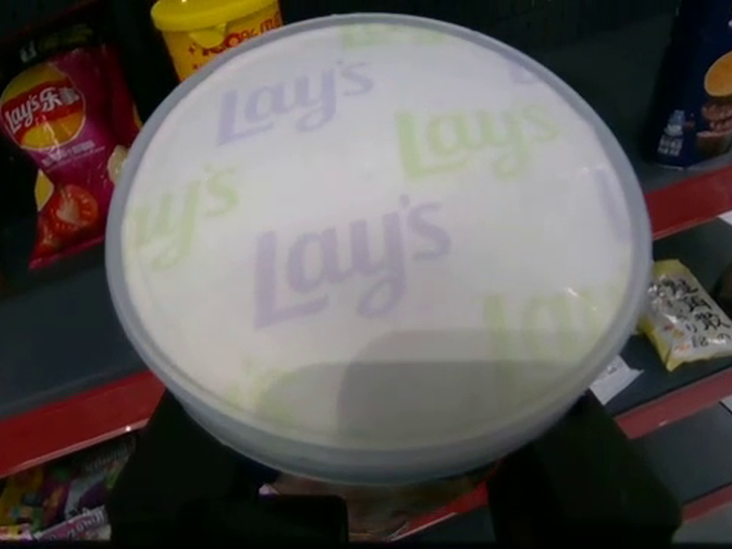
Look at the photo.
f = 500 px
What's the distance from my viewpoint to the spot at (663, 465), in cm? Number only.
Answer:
106
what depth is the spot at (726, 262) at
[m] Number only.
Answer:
0.88
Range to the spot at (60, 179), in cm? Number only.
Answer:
42
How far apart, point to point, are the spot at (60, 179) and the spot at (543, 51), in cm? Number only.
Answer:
58
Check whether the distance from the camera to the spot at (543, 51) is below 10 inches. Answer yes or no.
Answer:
no
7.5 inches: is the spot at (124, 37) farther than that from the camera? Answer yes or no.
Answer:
yes
